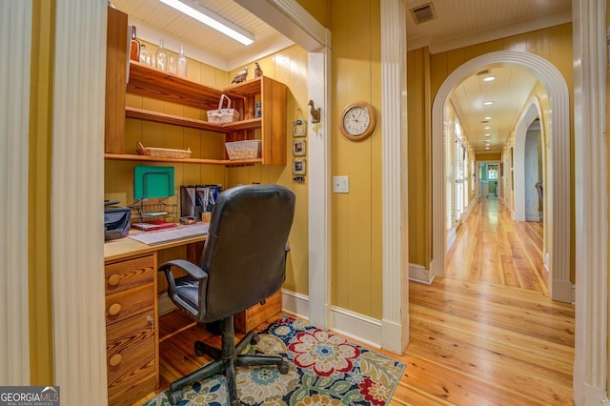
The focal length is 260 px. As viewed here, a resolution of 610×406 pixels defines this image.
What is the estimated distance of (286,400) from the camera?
134 cm

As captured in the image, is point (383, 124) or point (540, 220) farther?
point (540, 220)

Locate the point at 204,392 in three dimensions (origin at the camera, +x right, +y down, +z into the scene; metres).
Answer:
(-0.55, 1.03, 1.40)

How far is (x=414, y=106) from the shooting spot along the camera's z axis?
119 inches

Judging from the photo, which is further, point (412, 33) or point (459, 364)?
point (412, 33)

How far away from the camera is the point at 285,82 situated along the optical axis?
93.5 inches

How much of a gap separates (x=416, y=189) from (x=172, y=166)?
2595 mm

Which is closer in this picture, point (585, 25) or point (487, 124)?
point (585, 25)

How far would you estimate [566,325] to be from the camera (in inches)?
80.7

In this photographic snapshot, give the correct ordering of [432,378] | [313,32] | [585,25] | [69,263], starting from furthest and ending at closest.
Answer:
1. [313,32]
2. [432,378]
3. [585,25]
4. [69,263]

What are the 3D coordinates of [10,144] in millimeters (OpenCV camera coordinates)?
(-713, -142, 626)

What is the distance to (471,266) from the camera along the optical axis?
138 inches

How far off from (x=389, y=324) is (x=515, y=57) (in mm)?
2872

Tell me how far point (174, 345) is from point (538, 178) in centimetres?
909

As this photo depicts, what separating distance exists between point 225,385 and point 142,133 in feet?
6.54

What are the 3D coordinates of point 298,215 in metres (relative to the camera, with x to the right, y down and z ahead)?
(-0.05, 0.11, 2.24)

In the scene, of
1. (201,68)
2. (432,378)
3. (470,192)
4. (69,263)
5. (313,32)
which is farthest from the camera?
(470,192)

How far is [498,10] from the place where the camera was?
7.85 feet

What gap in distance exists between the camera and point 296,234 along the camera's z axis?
2.26 metres

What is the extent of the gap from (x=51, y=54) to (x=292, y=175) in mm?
1679

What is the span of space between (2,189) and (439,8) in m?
3.15

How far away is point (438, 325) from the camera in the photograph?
2090 mm

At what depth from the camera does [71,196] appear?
28.5 inches
